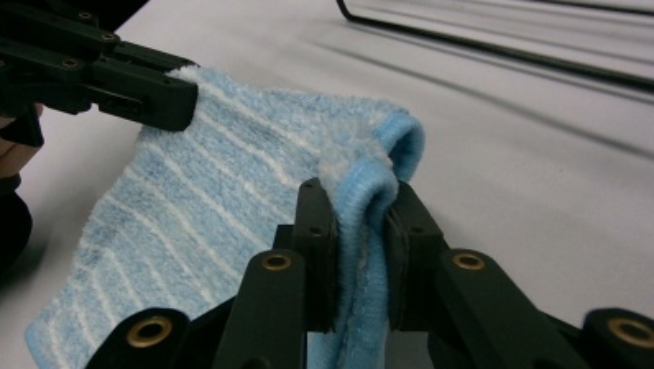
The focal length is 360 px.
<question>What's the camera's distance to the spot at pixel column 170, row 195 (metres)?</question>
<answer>0.154 meters</answer>
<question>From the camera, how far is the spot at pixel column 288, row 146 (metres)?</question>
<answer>0.123 meters</answer>
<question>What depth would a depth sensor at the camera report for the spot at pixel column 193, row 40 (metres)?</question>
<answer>0.317 meters</answer>
